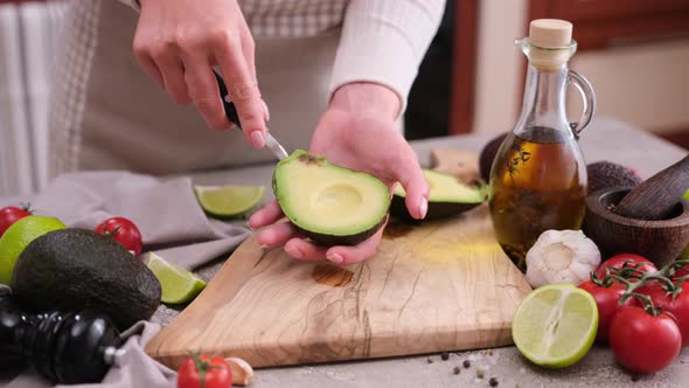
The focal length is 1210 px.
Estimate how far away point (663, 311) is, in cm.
83.8
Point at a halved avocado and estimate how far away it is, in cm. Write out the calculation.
Pixel: (329, 199)
Edge pixels: (273, 174), (384, 222)
Span in pixels = sqrt((384 - 273)^2 + (222 - 174)^2) = 121 px
Real span: about 9.3 cm
Distance = focal length * real span / span in pixels = 1210 * 9.3 / 121 = 93.0 cm
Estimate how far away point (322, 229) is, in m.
0.91
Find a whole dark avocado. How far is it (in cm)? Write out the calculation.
Pixel: (85, 277)
Edge pixels: (16, 262), (160, 293)
Span in pixels = sqrt((160 - 16)^2 + (293 - 262)^2) = 147 px
Real span: about 10.2 cm
Distance = focal length * real span / span in pixels = 1210 * 10.2 / 147 = 84.0 cm
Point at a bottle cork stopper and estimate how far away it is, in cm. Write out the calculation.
Pixel: (550, 33)
Edge pixels: (529, 32), (571, 34)
Span in pixels = sqrt((571 - 529)^2 + (34 - 32)^2) = 42 px
Real span: about 3.1 cm
Distance = focal length * real span / span in pixels = 1210 * 3.1 / 42 = 89.3 cm
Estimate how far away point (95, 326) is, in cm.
80.4
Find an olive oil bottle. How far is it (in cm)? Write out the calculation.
Pixel: (542, 147)
Edge pixels: (523, 269), (561, 21)
Span in pixels = sqrt((561 - 523)^2 + (269 - 21)^2) = 251 px
Real span: about 19.5 cm
Distance = focal length * real span / span in pixels = 1210 * 19.5 / 251 = 94.0 cm
